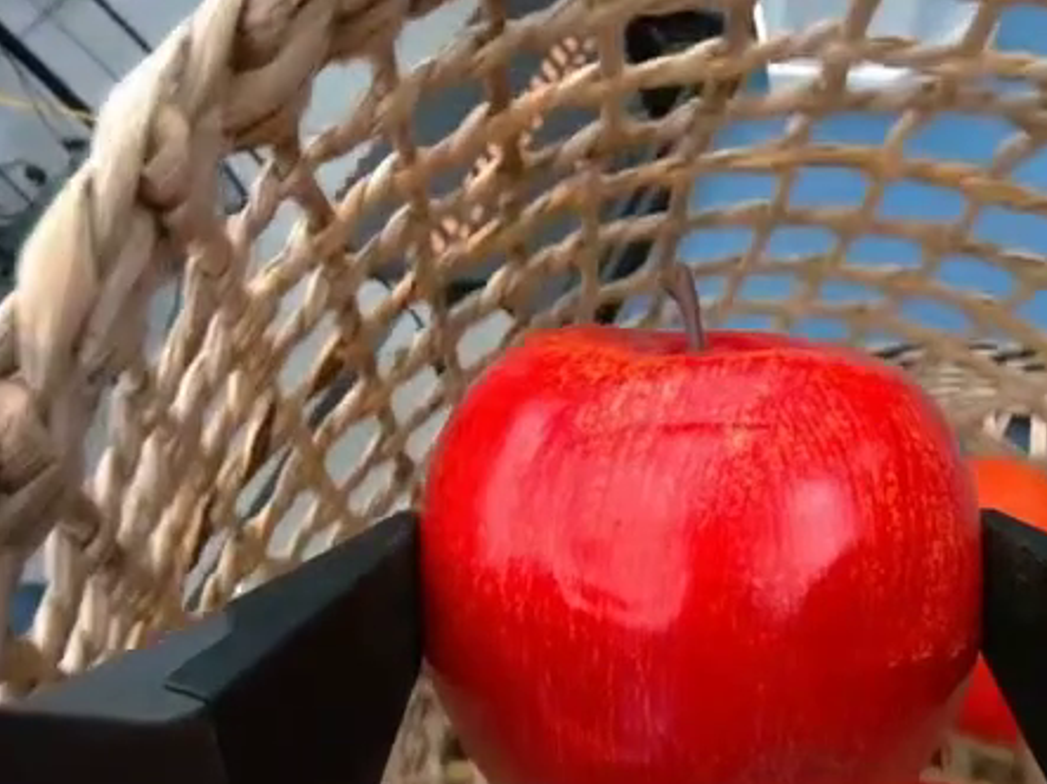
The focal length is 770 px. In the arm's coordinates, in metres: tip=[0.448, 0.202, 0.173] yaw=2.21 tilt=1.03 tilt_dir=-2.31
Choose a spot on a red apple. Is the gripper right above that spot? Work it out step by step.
Red apple: pixel (696, 582)
Spot straight below the gripper: (695, 553)
Gap right in the picture ~ 0.005 m
Gap up in the picture ~ -0.016 m
Picture right, in the arm's axes = (cos(yaw), sin(yaw)) = (cos(2.21), sin(2.21)) = (-0.597, 0.803)
Picture up, in the arm's axes = (-sin(yaw), cos(yaw)) = (-0.803, -0.597)
Move = gap right * picture right + gap up * picture up = 0.005 * (-0.597, 0.803) + (-0.016) * (-0.803, -0.597) = (0.010, 0.014) m
Goal = tip + move = (0.448, 0.202) + (0.010, 0.014) = (0.458, 0.216) m
Distance to move = sqrt(0.010**2 + 0.014**2) = 0.017 m
Lined up (within 0.02 m)? 0.017 < 0.02, so yes
